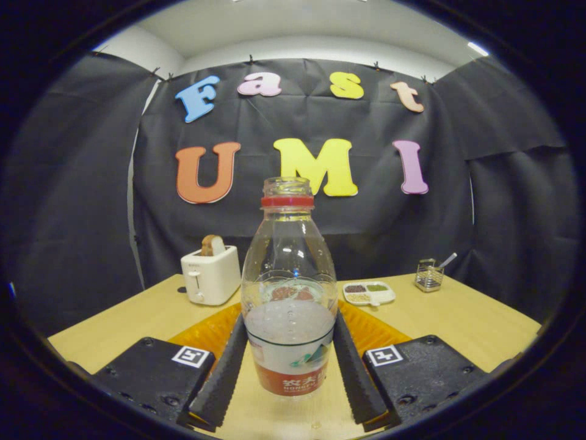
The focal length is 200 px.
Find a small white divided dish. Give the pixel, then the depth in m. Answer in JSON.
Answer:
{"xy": [368, 293], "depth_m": 0.540}

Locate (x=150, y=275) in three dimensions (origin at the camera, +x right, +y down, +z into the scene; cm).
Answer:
(-71.1, 30.9, 77.6)

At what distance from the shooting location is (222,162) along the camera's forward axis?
79.0cm

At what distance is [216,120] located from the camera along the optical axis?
2.630 ft

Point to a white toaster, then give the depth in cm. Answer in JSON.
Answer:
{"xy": [211, 275], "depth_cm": 48.4}

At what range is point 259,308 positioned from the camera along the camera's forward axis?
9.0 cm

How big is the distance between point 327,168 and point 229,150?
16.99 inches

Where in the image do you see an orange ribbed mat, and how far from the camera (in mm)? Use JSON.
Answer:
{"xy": [374, 330], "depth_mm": 90}

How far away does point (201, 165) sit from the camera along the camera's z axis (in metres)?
0.79

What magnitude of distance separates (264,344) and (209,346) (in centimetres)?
3.0

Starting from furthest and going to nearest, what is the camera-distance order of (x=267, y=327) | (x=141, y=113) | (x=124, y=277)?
(x=141, y=113) → (x=124, y=277) → (x=267, y=327)

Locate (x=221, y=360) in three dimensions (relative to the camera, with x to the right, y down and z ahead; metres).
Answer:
(-0.031, 0.071, 0.062)

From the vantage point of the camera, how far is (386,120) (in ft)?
2.63

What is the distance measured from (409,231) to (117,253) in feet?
4.37

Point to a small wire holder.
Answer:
(429,275)

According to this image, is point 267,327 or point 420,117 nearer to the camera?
point 267,327

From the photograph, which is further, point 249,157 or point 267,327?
point 249,157

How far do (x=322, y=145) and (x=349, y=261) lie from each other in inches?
22.62

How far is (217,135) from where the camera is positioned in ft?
2.62

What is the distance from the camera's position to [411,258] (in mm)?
787

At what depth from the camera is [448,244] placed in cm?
78.7
